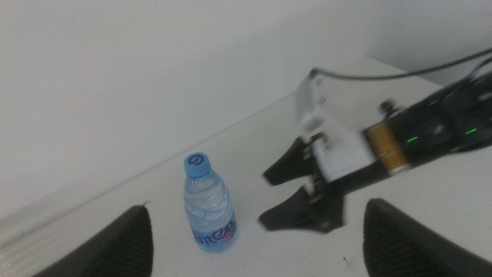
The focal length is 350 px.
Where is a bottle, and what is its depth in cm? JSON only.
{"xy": [209, 208], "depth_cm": 44.8}
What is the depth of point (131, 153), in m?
0.64
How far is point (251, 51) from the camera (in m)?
0.68
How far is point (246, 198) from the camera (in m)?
0.59
